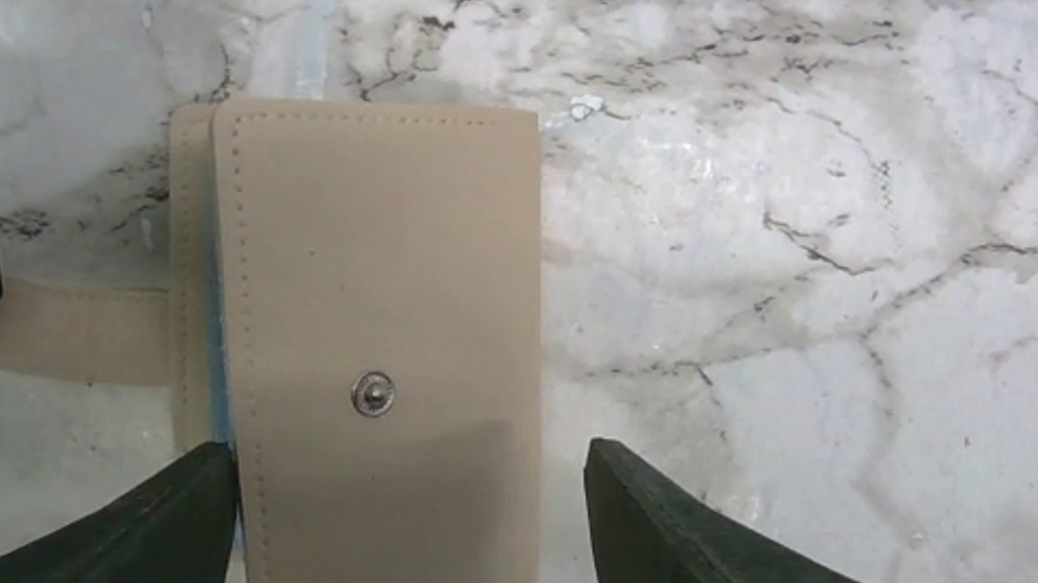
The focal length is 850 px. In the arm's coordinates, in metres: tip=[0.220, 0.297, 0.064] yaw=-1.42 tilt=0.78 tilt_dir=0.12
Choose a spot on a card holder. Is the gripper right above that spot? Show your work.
Card holder: pixel (345, 321)
Going straight down, the gripper lands at: (411, 446)
Error right in the picture ~ -0.011 m
Error up in the picture ~ 0.025 m
Picture right, in the arm's axes = (cos(yaw), sin(yaw)) = (cos(-1.42), sin(-1.42)) = (0.150, -0.989)
Picture up, in the arm's axes = (-sin(yaw), cos(yaw)) = (0.989, 0.150)
Move = error right * picture right + error up * picture up = -0.011 * (0.150, -0.989) + 0.025 * (0.989, 0.150) = (0.023, 0.015) m
Target = tip + move = (0.220, 0.297) + (0.023, 0.015) = (0.243, 0.312) m
Length of the move = sqrt(0.023**2 + 0.015**2) = 0.027 m
Lined up (within 0.02 m)? 0.027 >= 0.02, so no
